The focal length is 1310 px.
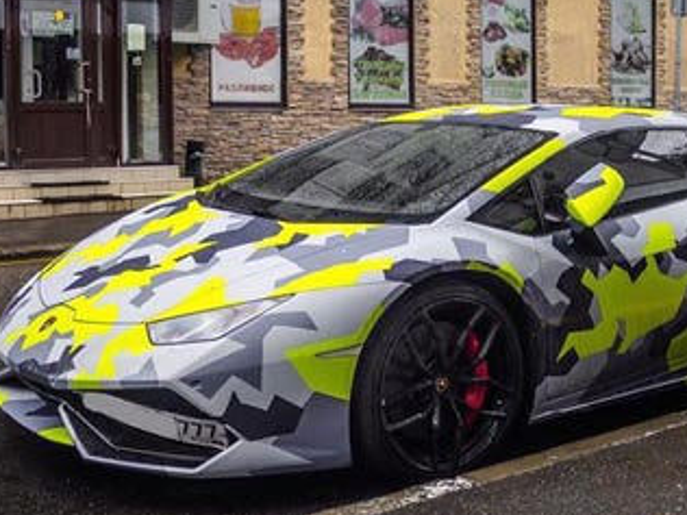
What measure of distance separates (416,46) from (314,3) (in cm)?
207

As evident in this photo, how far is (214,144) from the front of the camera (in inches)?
704

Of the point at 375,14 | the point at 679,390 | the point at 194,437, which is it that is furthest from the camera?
the point at 375,14

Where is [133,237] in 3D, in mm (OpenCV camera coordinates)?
(-797, -75, 4959)

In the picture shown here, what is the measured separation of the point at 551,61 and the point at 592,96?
1155 millimetres

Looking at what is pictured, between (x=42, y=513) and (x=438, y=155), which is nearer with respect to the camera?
(x=42, y=513)

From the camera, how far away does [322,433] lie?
4.15 m

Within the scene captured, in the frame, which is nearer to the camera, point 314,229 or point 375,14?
point 314,229

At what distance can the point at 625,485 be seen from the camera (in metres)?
4.17

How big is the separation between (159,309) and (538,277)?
1363 mm

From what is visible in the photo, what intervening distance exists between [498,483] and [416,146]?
64.6 inches

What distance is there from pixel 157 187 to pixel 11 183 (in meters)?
1.81

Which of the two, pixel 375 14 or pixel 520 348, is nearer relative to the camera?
pixel 520 348

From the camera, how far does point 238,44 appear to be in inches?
710

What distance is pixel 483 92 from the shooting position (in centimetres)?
2109

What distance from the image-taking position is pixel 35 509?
4.17 metres

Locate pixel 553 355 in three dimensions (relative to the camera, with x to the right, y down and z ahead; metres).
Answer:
(0.75, 0.35, 4.70)

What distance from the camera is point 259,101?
18325 mm

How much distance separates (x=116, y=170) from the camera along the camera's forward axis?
15.9 metres

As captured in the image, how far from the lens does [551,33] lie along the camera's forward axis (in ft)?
72.1

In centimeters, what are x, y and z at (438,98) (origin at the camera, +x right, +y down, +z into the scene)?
(148, -249, 2043)

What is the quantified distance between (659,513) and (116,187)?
12372 mm

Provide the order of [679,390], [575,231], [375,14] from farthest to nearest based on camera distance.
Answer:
[375,14], [679,390], [575,231]
